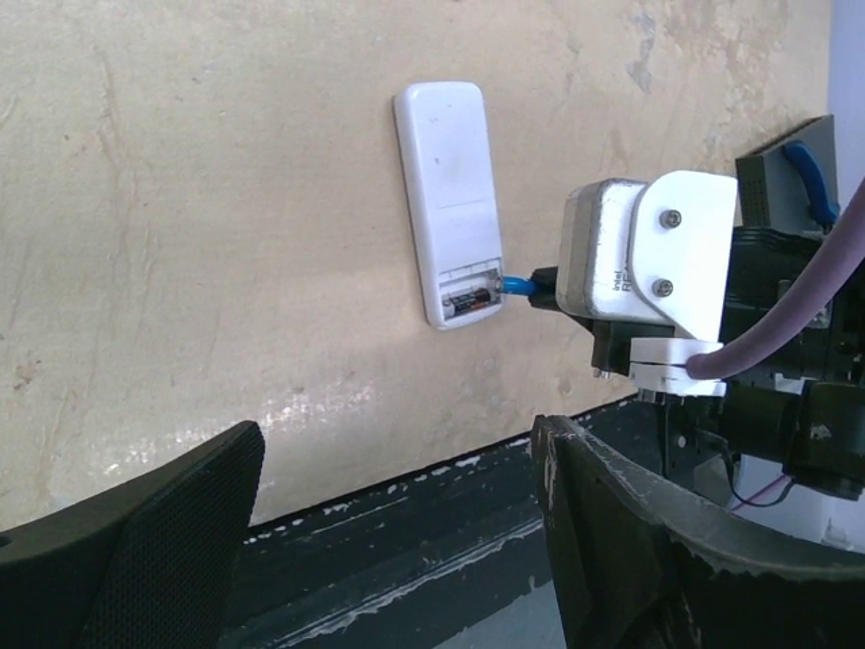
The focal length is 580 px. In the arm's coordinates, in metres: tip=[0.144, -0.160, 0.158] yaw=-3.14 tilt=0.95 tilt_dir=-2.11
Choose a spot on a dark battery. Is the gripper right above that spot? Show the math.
Dark battery: pixel (461, 303)
Where the gripper would land: (224, 361)
Gap right in the image ≈ 0.130 m
Gap up in the image ≈ 0.026 m
Image right, in the arm's axes = (cos(yaw), sin(yaw)) = (cos(-3.14), sin(-3.14)) = (-1.000, -0.002)
Image up, in the arm's axes = (-sin(yaw), cos(yaw)) = (0.002, -1.000)
Move = gap right * image right + gap up * image up = 0.130 * (-1.000, -0.002) + 0.026 * (0.002, -1.000) = (-0.130, -0.026) m
Goal = tip + move = (0.144, -0.160) + (-0.130, -0.026) = (0.014, -0.186) m
Distance to move = sqrt((-0.130)^2 + (-0.026)^2) = 0.133 m
Lined up (within 0.02 m)? 0.133 >= 0.02, so no
